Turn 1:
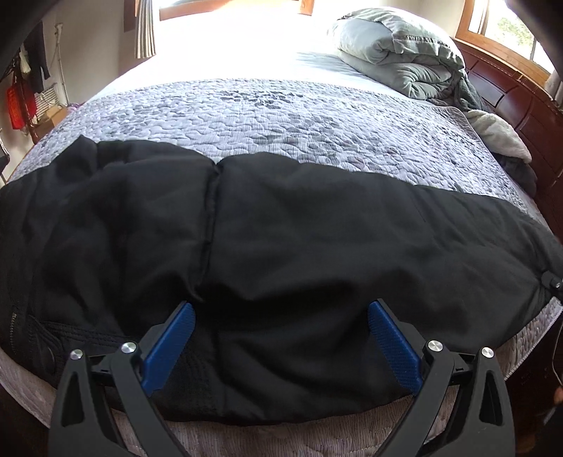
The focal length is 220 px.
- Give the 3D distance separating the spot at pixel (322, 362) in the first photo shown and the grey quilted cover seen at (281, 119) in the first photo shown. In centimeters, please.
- roughly 32 centimeters
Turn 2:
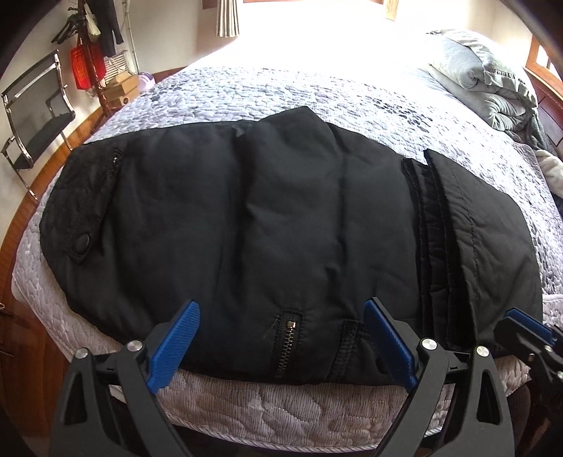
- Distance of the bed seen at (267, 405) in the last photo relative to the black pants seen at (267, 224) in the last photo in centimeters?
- Looks like 13 centimeters.
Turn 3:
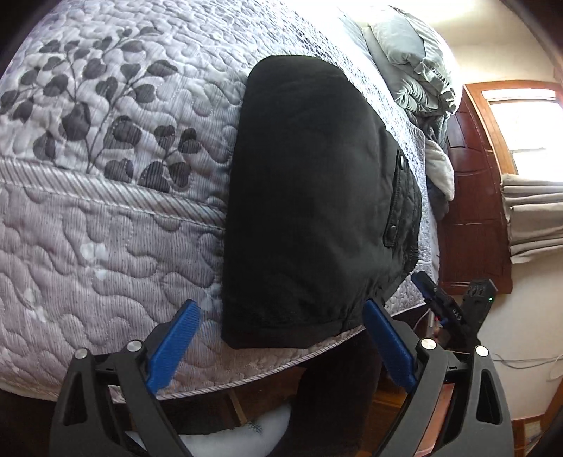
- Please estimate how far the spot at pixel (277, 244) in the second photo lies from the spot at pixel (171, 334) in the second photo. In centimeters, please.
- 8 centimeters or so.
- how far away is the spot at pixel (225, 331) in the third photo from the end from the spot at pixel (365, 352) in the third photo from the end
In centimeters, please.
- Just about 8 centimeters.
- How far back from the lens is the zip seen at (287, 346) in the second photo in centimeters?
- Somewhere near 11 centimeters.
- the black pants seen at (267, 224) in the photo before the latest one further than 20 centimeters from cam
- No.
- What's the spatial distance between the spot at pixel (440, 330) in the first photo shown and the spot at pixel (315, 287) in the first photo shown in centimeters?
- About 10 centimeters, straight-line.
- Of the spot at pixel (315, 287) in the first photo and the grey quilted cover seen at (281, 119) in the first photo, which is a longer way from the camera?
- The grey quilted cover seen at (281, 119) in the first photo is the more distant one.
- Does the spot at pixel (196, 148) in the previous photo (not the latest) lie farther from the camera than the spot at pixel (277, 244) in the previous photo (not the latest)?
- Yes.
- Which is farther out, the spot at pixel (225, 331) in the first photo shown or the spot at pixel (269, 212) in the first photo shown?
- I think the spot at pixel (269, 212) in the first photo shown.
